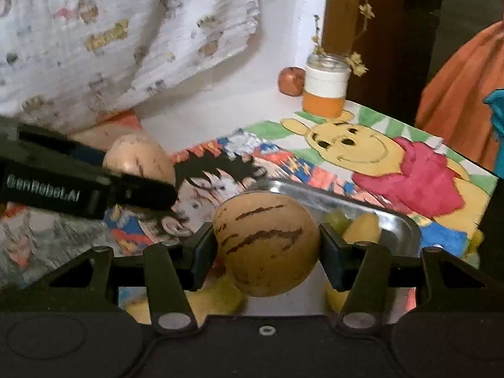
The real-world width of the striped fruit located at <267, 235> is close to 4.0cm.
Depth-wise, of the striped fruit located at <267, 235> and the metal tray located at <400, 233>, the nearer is the striped fruit.
